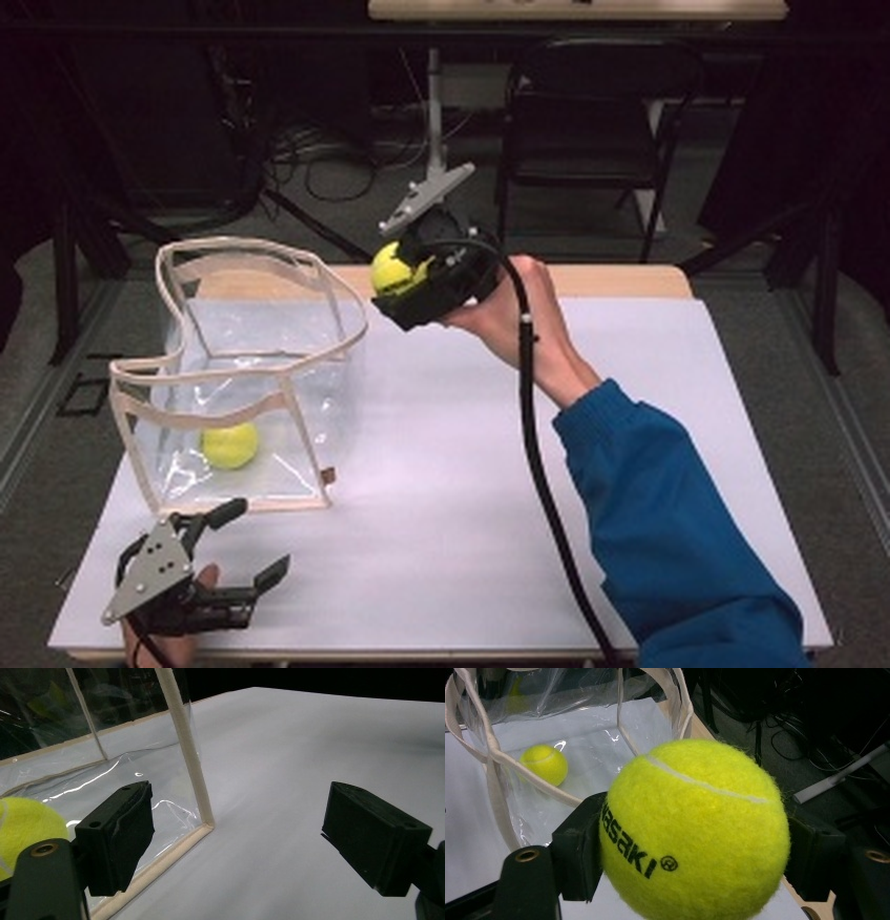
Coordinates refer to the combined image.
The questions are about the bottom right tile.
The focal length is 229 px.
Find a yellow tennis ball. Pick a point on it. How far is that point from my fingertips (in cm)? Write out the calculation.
Where the fingertips would meet: at (685, 806), depth ≈ 11.2 cm
Yellow tennis ball: at (695, 830), depth ≈ 5.9 cm
Ahead = object depth - fingertip depth = 5.9 - 11.2 = -5.3 cm
Right of the fingertips ≈ -0.1 cm
Down from the fingertips ≈ 0.3 cm
Distance = √(ahead² + right² + down²) = √((-5.3)² + (-0.1)² + 0.3²) = 5.3 cm
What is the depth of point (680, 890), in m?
0.060
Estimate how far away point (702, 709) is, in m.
1.566
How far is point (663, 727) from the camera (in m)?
0.499
